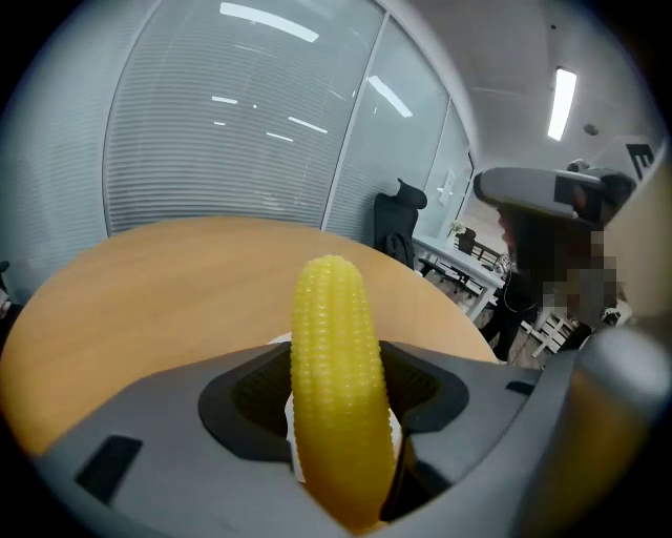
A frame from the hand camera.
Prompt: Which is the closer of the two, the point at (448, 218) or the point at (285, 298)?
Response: Weighing the point at (448, 218) against the point at (285, 298) for camera distance, the nearer is the point at (285, 298).

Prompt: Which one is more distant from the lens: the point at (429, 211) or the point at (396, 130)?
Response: Of the point at (429, 211) and the point at (396, 130), the one farther from the camera is the point at (429, 211).

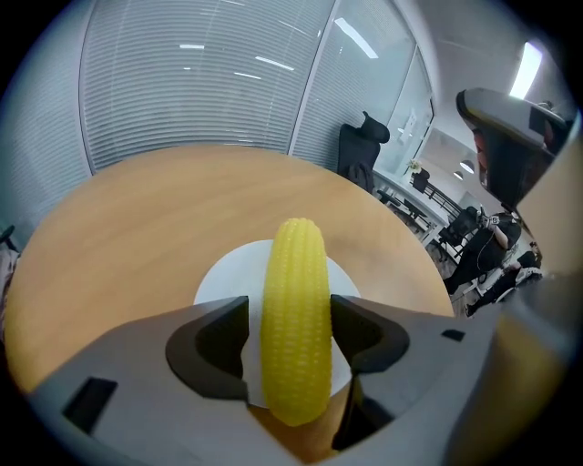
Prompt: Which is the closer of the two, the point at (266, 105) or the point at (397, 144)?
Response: Weighing the point at (266, 105) against the point at (397, 144) for camera distance, the nearer is the point at (266, 105).

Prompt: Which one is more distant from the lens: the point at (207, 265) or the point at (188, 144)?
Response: Of the point at (207, 265) and the point at (188, 144), the one farther from the camera is the point at (188, 144).

